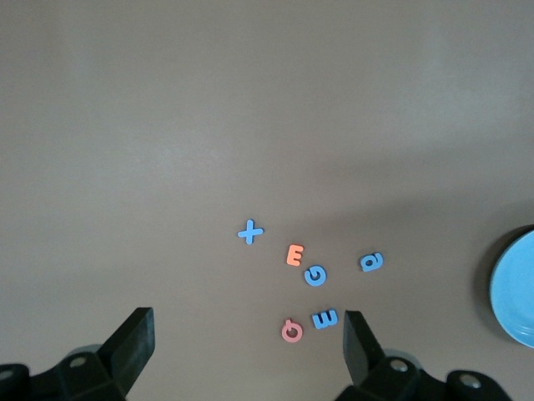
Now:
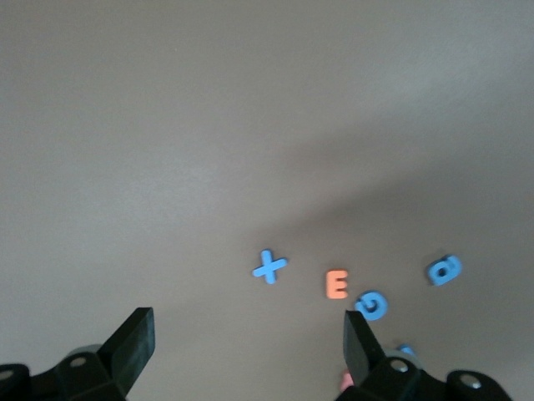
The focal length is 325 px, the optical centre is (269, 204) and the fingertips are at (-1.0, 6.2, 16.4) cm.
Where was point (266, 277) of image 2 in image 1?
[247, 239]
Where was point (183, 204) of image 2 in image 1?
[199, 174]
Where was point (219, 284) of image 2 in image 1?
[212, 237]
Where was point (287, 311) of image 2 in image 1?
[256, 266]
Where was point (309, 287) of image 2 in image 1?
[275, 253]
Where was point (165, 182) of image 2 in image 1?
[190, 155]
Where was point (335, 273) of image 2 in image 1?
[295, 247]
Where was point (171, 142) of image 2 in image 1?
[200, 128]
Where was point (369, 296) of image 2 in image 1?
[315, 269]
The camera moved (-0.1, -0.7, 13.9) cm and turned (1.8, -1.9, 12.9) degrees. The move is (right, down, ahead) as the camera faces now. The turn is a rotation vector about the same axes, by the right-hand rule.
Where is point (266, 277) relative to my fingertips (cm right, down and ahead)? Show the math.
Match in image 1: (247, 239)
Lens distortion: small
With the camera's turn undone = (247, 239) rotated by (-1.8, 1.9, -12.9) degrees = (267, 252)
Shift in y = 252 - 277 = -25 px
Pixels from centre = 252 - 204 = 48 px
Depth = (focal length · move down - pixels from centre · move ahead) / shift = (325 · (-0.7) - 48 · 13.9) / (-25) = (-227.5 - 667.2) / (-25) = -894.7 / (-25) = 35.8 cm
Right of the camera = (x - centre x) · depth / focal length = (266 - 269) · 35.8 / 325 = -0.3 cm
Down from the camera = (y - centre y) · depth / focal length = (277 - 204) · 35.8 / 325 = 8.0 cm
From the fingertips = (right, down, depth) - fingertips = (-0.3, 8.0, 35.8) - (-1.0, 6.2, 16.4) = (0.7, 1.8, 19.4) cm
Between the fingers? no
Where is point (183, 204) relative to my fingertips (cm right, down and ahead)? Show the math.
Match in image 1: (199, 174)
Lens distortion: small
With the camera's turn undone = (199, 174) rotated by (-1.8, 1.9, -12.9) degrees = (206, 199)
Shift in x = 206 - 183 = 23 px
Pixels from centre = 206 - 269 = -63 px
Depth = (focal length · move right - pixels from centre · move ahead) / shift = (325 · (-0.1) - (-63) · 13.9) / 23 = (-32.5 - (-875.7)) / 23 = 843.2 / 23 = 36.7 cm
Right of the camera = (x - centre x) · depth / focal length = (183 - 269) · 36.7 / 325 = -9.7 cm
Down from the camera = (y - centre y) · depth / focal length = (204 - 204) · 36.7 / 325 = 0.0 cm
From the fingertips = (right, down, depth) - fingertips = (-9.7, 0.0, 36.7) - (-1.0, 6.2, 16.4) = (-8.7, -6.2, 20.3) cm
Between the fingers? no
